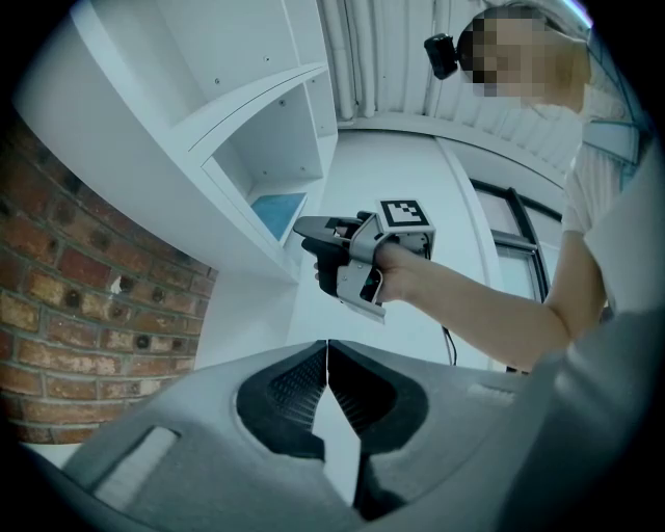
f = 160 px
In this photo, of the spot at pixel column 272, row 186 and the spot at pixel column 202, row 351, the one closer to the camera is the spot at pixel column 202, row 351.
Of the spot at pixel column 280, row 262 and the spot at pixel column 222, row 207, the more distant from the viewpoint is the spot at pixel column 280, row 262.
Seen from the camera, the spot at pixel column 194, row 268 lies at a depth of 355 mm.
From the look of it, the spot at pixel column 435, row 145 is 1009 mm from the camera.
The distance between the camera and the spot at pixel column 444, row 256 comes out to 645 mm.
